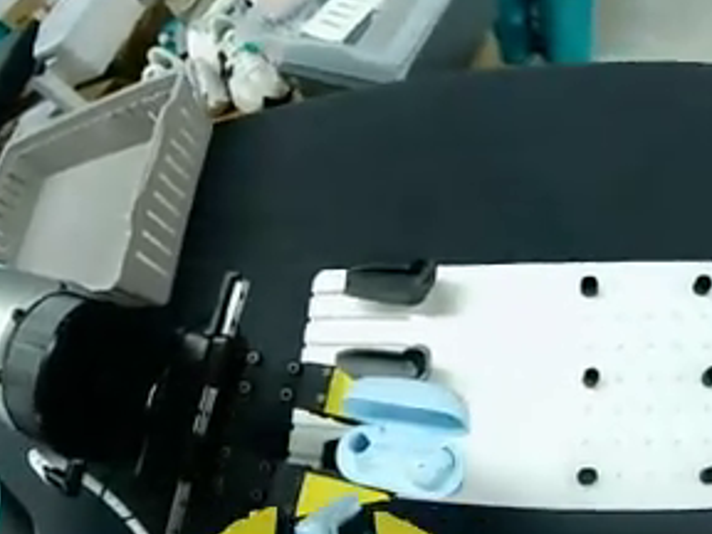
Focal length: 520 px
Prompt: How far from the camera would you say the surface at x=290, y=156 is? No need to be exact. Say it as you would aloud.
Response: forty-seven centimetres

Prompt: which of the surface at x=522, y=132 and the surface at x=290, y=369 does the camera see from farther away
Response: the surface at x=522, y=132

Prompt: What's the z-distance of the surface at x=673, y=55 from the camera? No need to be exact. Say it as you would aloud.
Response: one hundred twenty-four centimetres

